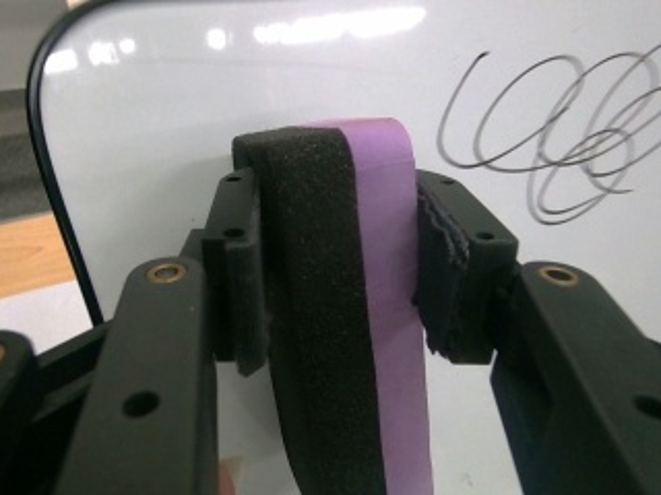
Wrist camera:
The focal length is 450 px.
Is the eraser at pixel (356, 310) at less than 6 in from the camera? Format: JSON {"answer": true}
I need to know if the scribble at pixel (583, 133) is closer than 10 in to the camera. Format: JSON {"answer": true}
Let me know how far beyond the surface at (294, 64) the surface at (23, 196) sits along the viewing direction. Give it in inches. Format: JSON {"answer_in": 44.5}
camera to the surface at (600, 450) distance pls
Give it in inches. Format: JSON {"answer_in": 2.0}
